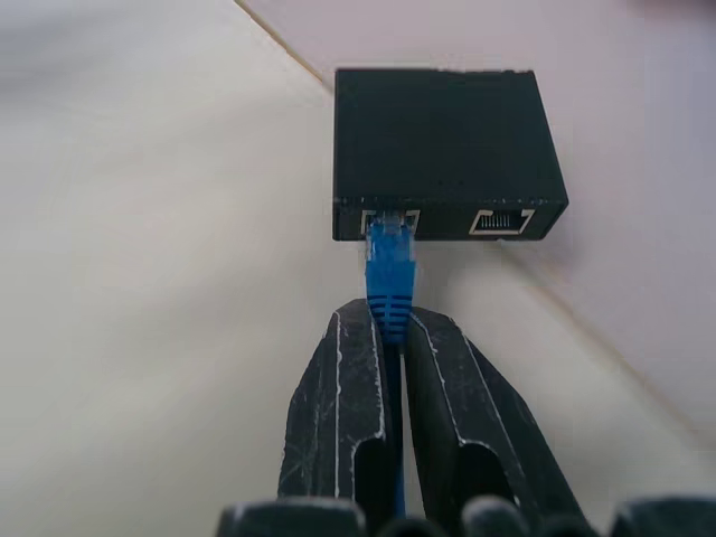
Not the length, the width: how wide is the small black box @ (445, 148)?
About 5.3 cm.
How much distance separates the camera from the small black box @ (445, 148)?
About 10.6 cm.
